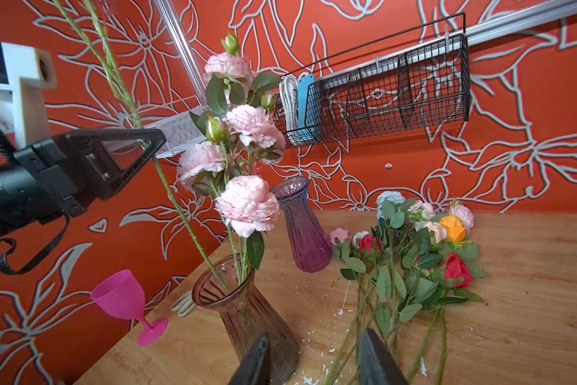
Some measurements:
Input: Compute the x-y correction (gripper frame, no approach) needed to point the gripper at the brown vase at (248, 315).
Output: left: 102 millimetres and down: 217 millimetres
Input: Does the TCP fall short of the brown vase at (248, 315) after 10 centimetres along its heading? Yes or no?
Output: yes
